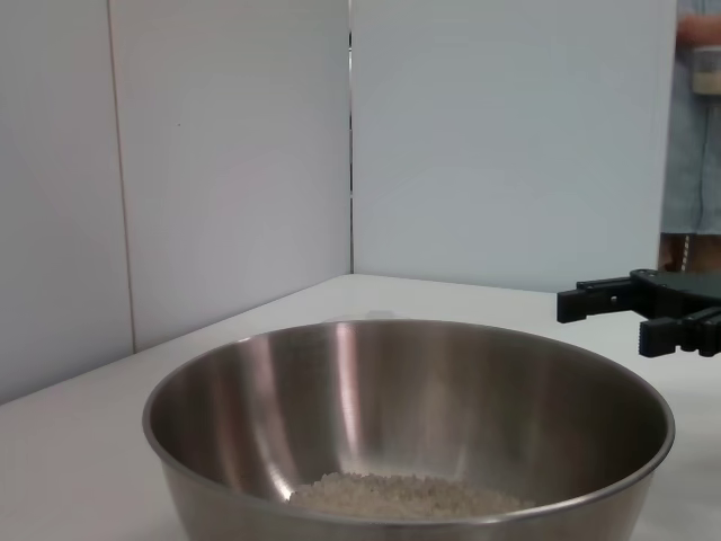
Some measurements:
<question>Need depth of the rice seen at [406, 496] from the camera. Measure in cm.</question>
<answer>approximately 38.1 cm</answer>
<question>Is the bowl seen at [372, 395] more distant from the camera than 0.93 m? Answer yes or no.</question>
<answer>no</answer>
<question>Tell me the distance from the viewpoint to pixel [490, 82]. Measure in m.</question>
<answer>approximately 0.838 m</answer>
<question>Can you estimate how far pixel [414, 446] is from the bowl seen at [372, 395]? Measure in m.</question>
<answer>approximately 0.039 m</answer>
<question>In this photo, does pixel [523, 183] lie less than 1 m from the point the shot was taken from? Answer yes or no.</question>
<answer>yes</answer>
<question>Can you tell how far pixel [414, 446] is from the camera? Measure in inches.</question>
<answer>approximately 15.9 in</answer>
